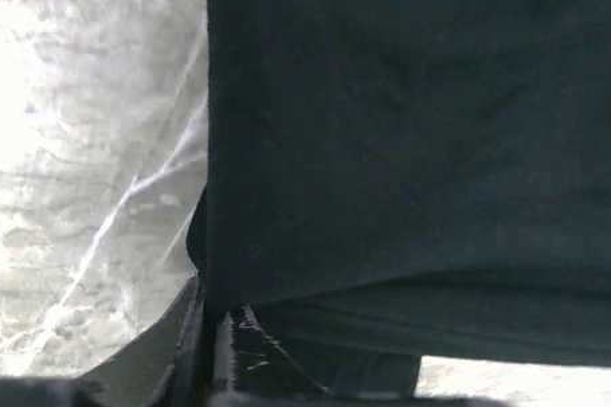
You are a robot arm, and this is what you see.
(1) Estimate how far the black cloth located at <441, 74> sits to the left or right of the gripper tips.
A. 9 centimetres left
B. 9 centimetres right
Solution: B
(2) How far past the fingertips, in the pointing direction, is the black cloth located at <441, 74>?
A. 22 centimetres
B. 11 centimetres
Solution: B
